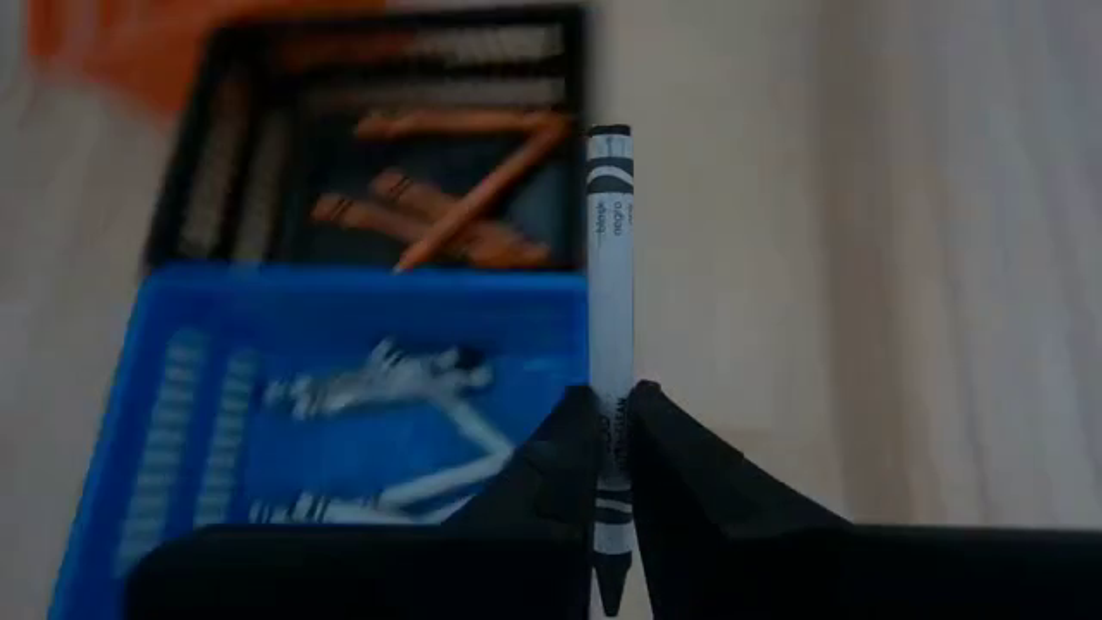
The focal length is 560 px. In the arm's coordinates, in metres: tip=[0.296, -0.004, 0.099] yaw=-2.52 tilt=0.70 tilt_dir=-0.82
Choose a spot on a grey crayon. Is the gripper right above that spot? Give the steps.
Grey crayon: at (606, 259)
Spot straight below the gripper: (617, 455)
Gap right in the image ≈ 0.000 m
Gap up in the image ≈ 0.023 m
Image right, in the arm's axes = (cos(yaw), sin(yaw)) = (cos(-2.52), sin(-2.52)) = (-0.813, -0.582)
Image up, in the arm's axes = (-sin(yaw), cos(yaw)) = (0.582, -0.813)
Move = gap right × image right + gap up × image up = 0.000 × (-0.813, -0.582) + 0.023 × (0.582, -0.813) = (0.013, -0.019) m
Target = tip + move = (0.296, -0.004) + (0.013, -0.019) = (0.309, -0.023) m
Length of the move = √(0.013² + (-0.019)²) = 0.023 m
Lined up (within 0.02 m)? 0.023 ≥ 0.02, so no
